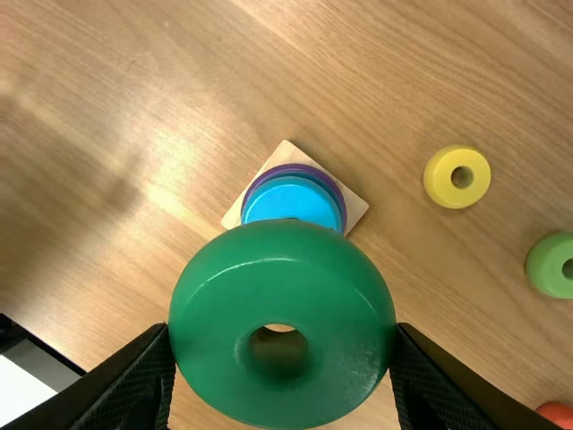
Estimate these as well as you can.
- From this vantage point, how far off is the point at (510, 372)? Give it in meters. Roughly is fine. Just the number.
= 0.30
- Depth to the point at (135, 408), please. Give it in meters. Roughly is fine. Just the number.
= 0.08
- What distance separates the point at (363, 68) from the camera? Give it in meters. Roughly is fine. Just the number.
= 0.27
- So how far away from us is the point at (237, 325) in this picture? Give it in meters. Roughly is fine. Just the number.
= 0.09
- Distance of the point at (430, 115) from camera < 0.4 m?
= Yes
- What's the distance from my viewpoint to the point at (19, 382)? Give it in meters. Roughly is fine. Just the number.
= 0.34
- Q: distance between the point at (363, 68) and the point at (159, 42)? Give it in meters. Roughly is fine. Just the number.
= 0.16
